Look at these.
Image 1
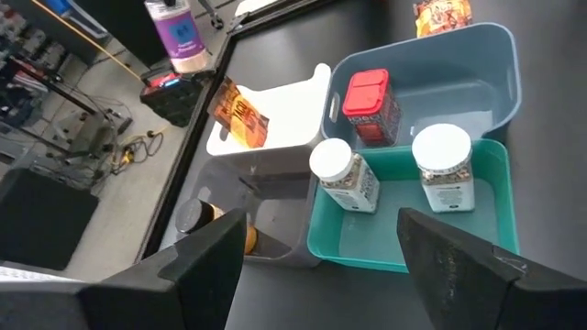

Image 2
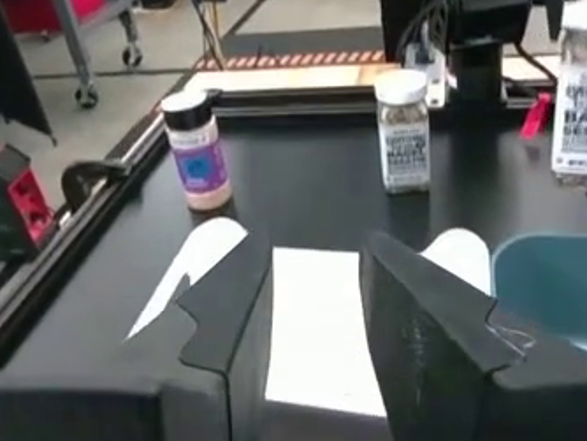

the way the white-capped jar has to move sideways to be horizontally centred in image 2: left.
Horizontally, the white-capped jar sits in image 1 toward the right.
